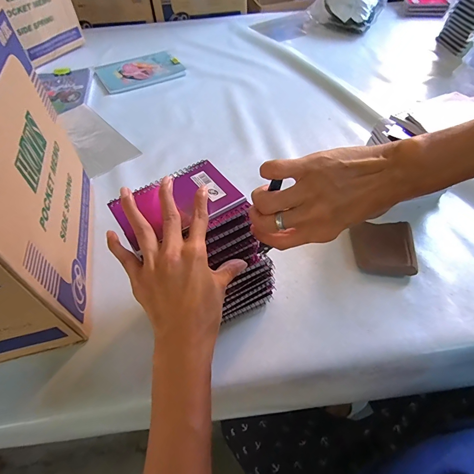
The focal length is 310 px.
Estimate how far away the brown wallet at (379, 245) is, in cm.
45.0
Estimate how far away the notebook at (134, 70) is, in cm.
87.2
